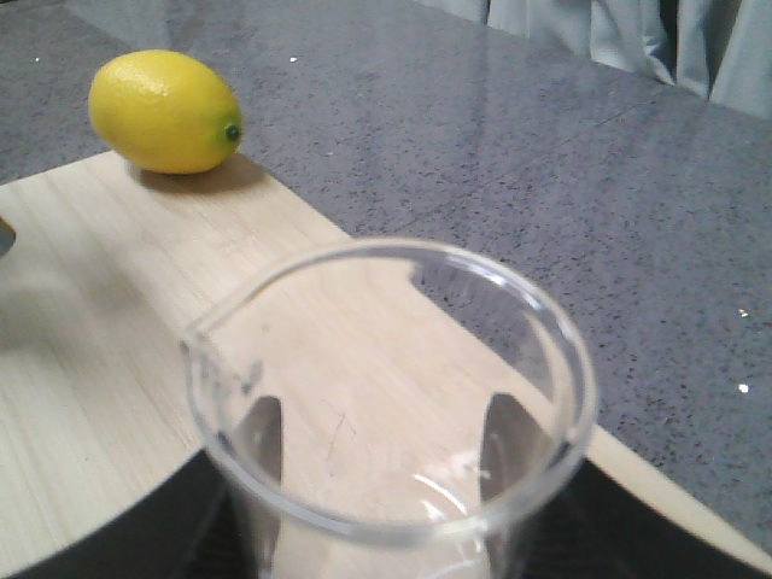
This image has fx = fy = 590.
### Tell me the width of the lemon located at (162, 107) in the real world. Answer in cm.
7.7 centimeters

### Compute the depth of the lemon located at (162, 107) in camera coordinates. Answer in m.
0.291 meters

